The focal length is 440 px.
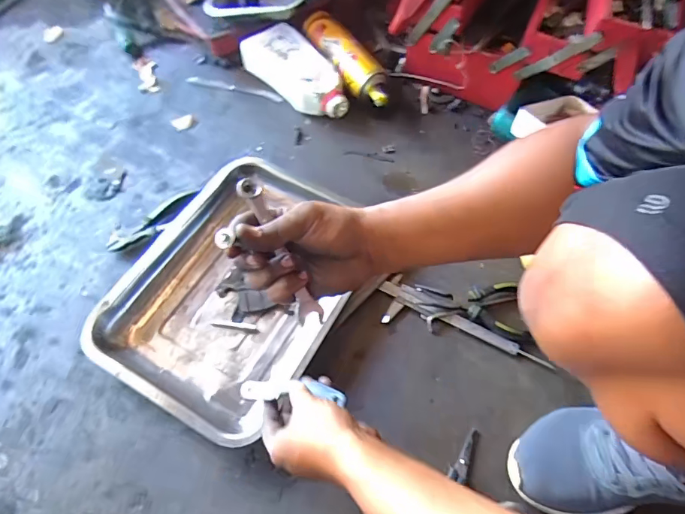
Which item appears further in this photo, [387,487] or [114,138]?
[114,138]

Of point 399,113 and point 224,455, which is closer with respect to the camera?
point 224,455

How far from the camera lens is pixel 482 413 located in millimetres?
525

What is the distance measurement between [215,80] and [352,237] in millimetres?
578

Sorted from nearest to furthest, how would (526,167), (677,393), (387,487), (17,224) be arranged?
(677,393)
(387,487)
(526,167)
(17,224)

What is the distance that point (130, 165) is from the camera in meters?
0.698

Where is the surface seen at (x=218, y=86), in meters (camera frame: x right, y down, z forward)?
(-0.222, -0.306, 0.785)

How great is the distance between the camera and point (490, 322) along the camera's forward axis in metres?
0.562

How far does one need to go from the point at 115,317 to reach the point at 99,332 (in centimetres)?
2.5

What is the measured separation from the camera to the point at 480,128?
0.737 metres

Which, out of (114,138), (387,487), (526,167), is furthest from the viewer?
(114,138)

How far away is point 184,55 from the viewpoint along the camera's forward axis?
2.732 ft

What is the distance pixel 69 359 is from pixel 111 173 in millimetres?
297

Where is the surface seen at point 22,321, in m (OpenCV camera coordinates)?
(-0.421, 0.084, 0.573)

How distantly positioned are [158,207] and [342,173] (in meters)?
0.283

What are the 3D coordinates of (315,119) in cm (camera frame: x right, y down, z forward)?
(-4.6, -23.5, 74.7)

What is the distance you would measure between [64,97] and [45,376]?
0.505m

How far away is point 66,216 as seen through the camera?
650 mm

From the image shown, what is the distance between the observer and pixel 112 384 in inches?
20.92

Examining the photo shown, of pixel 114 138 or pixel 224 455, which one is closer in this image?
pixel 224 455

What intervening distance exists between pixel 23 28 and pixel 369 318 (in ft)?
2.978

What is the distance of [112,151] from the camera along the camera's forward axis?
27.95 inches

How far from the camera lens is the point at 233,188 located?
0.649 m
